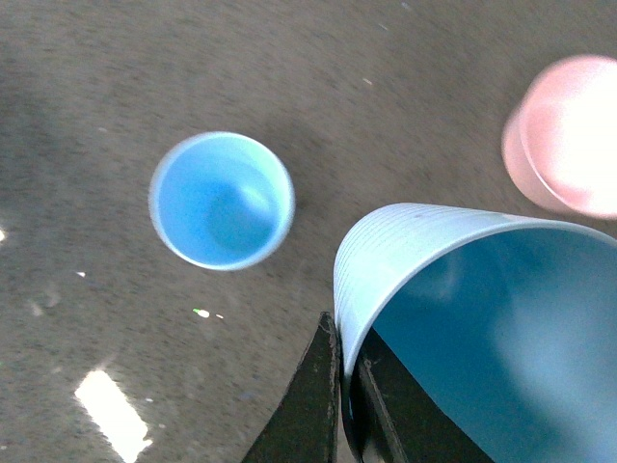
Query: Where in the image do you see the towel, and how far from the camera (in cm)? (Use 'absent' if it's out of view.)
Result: absent
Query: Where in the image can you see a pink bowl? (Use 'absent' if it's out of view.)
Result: (569, 135)
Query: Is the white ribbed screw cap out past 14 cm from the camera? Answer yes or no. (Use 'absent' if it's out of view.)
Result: absent
